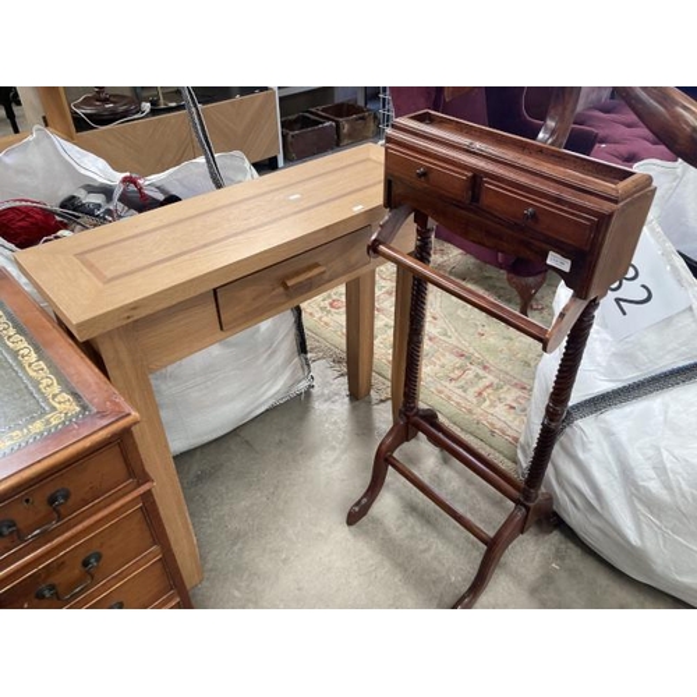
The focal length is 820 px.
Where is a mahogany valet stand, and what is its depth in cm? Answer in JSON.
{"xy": [510, 223], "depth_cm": 160.0}
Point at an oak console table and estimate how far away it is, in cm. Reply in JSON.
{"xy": [218, 286], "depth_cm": 172.4}
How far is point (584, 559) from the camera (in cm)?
213.7
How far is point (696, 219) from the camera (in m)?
2.200
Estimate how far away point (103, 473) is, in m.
1.528
